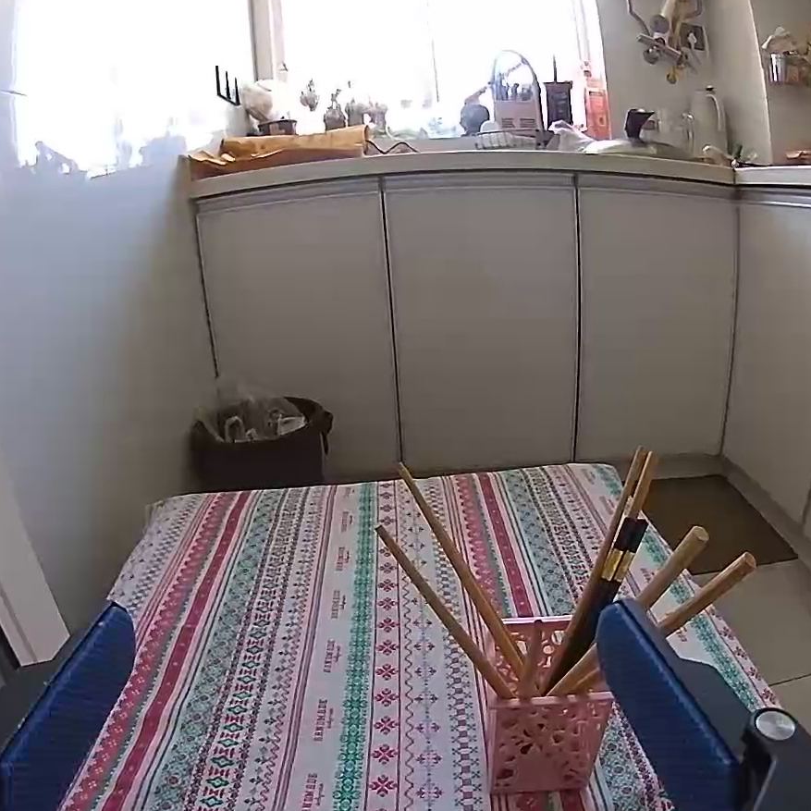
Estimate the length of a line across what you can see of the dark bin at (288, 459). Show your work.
True span ≈ 26.9 cm
Edge pixels: (189, 447), (326, 440)
Span in pixels = sqrt((326 - 189)^2 + (447 - 440)^2) = 137 px
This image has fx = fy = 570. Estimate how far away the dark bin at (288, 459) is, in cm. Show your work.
Depth = focal length * true span / span in pixels = 570 * 26.9 / 137 = 111.9 cm
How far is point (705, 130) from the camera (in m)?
1.29
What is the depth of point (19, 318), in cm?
56.6
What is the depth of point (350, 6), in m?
1.47
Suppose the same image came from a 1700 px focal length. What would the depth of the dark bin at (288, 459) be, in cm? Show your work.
Depth = focal length * true span / span in pixels = 1700 * 26.9 / 137 = 333.8 cm
